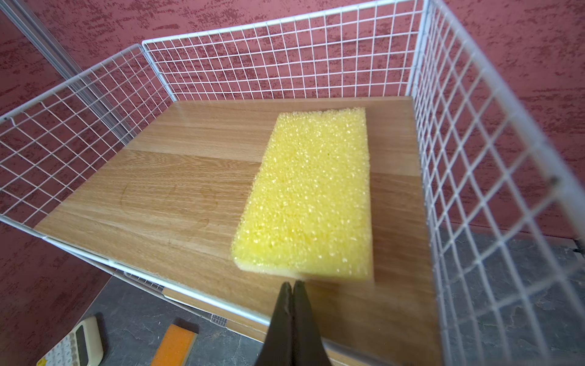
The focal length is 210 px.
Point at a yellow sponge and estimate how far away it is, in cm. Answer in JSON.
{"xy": [303, 234], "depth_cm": 9.8}
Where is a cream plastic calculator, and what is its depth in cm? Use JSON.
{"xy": [78, 349], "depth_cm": 48.1}
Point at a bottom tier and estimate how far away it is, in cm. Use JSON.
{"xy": [153, 214], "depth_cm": 15.6}
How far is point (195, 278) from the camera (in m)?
0.118
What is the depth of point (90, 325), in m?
0.509
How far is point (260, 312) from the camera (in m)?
0.101
